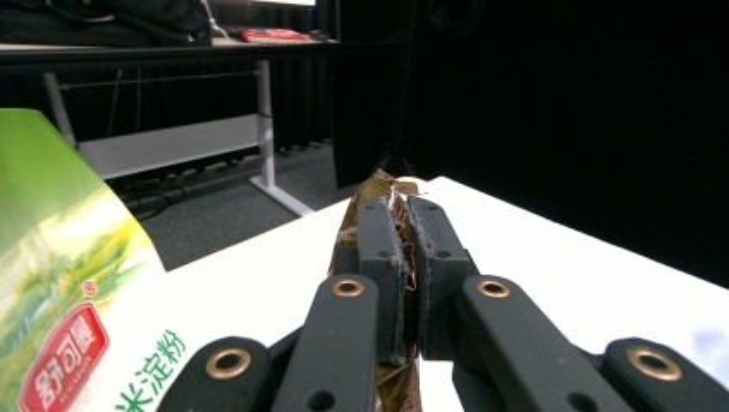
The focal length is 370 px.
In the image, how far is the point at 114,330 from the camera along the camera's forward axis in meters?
0.116

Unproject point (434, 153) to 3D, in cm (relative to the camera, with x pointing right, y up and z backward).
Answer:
(28.9, 21.9, -154.9)

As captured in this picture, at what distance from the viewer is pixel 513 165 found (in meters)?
1.324

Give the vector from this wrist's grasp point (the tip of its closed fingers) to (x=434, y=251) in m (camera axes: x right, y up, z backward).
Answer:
(0.006, -0.003, 0.031)

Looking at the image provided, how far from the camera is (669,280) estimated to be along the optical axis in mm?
377

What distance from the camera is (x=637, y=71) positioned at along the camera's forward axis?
1000mm

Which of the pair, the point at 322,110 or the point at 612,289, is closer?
the point at 612,289

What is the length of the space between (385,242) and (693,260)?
1.330 meters

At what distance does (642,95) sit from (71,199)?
1.267 meters

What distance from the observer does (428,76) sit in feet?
4.796

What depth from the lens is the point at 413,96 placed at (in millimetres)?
1476

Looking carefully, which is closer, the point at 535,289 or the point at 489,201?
the point at 535,289

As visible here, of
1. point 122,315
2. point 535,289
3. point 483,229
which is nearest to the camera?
point 122,315

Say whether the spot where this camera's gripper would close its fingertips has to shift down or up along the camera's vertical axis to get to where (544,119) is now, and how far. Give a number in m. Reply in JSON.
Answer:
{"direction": "up", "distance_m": 0.290}

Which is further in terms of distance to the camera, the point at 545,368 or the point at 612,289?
the point at 612,289

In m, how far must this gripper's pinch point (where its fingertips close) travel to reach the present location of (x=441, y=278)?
0.035

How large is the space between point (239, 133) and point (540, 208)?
1295 millimetres

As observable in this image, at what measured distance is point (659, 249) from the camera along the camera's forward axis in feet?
3.564

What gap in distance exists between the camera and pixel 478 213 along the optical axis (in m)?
0.471

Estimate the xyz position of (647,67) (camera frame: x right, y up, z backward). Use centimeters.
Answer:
(75.1, 36.9, -98.2)

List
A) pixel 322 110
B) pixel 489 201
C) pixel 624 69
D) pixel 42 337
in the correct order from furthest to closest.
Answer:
pixel 322 110 > pixel 624 69 > pixel 489 201 > pixel 42 337

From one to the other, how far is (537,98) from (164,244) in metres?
1.452

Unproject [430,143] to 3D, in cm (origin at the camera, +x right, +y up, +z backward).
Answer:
(27.4, 26.1, -154.7)

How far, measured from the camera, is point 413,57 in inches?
54.84

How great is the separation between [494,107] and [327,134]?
54.09 inches

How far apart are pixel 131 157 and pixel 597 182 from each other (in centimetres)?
163.4

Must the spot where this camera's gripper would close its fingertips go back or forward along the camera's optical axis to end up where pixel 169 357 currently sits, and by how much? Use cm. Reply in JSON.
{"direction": "forward", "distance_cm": 2.1}
